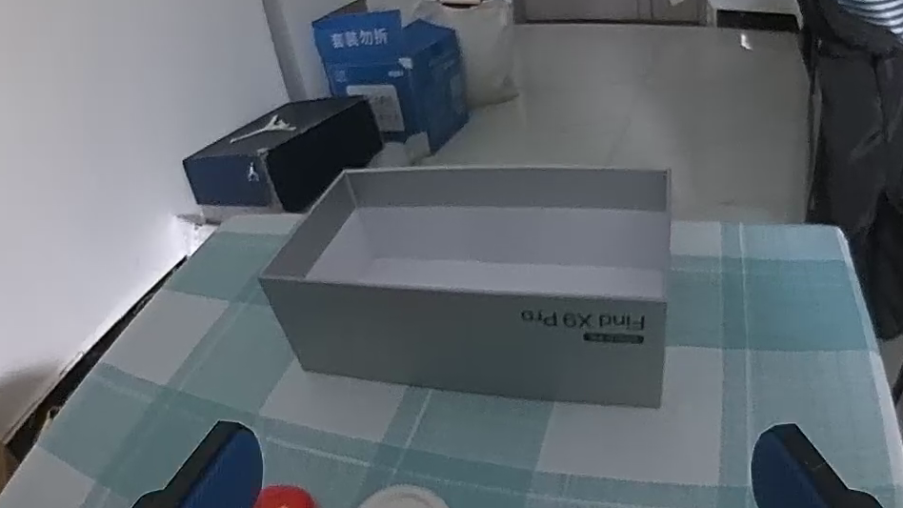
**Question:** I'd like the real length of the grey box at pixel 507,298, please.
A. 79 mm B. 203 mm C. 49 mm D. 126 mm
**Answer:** B. 203 mm

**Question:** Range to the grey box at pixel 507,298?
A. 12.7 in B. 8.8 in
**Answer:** B. 8.8 in

